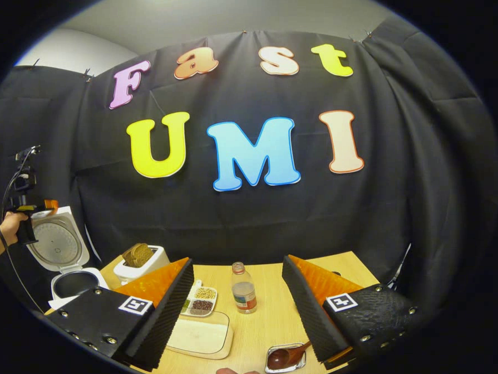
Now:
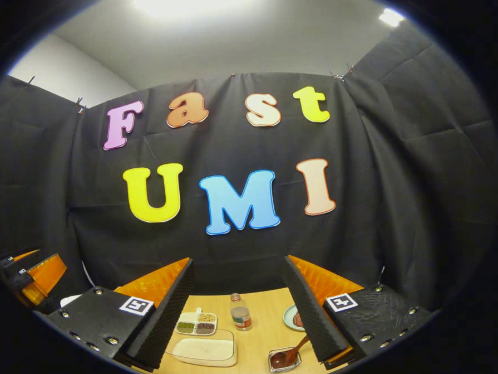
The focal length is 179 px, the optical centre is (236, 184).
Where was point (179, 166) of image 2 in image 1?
[185, 115]
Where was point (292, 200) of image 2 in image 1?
[314, 155]
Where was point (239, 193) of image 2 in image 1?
[253, 142]
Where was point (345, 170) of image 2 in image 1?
[373, 127]
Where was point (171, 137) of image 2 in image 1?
[178, 89]
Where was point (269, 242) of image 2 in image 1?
[287, 204]
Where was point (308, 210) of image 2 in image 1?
[333, 167]
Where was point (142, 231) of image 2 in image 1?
[145, 189]
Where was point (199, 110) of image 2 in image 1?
[208, 61]
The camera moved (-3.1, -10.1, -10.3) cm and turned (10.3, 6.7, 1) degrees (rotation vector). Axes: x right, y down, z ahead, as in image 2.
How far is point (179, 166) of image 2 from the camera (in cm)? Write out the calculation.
Match in image 1: (185, 115)
Lens distortion: too large to triangulate
Depth ≈ 81.3 cm
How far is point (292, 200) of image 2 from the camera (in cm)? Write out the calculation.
Match in image 1: (314, 155)
Lens distortion: too large to triangulate
Depth ≈ 81.0 cm
